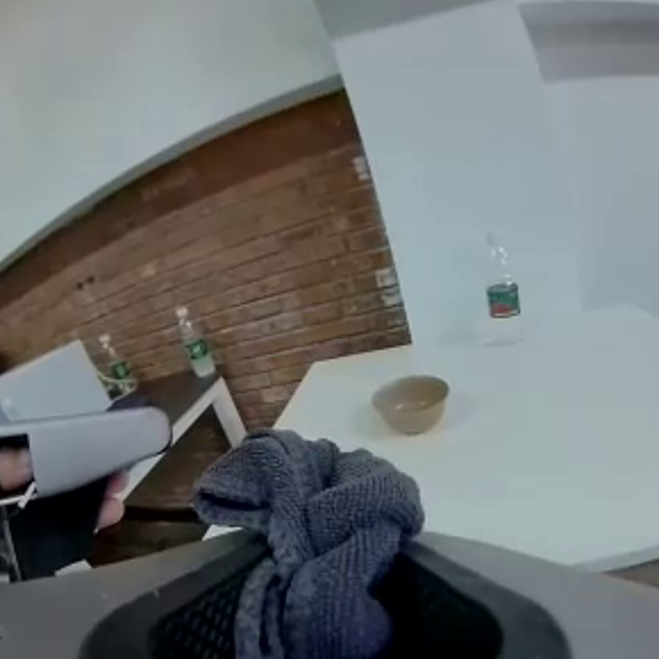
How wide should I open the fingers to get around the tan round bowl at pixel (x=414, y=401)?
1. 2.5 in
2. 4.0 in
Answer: 2
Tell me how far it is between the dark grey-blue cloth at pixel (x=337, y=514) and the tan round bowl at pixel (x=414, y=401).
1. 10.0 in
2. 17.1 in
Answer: 2
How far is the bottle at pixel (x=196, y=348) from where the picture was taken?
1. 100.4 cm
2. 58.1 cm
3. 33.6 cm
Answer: 1
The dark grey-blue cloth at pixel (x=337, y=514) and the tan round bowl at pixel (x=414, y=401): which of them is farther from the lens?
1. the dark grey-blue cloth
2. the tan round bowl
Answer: 2
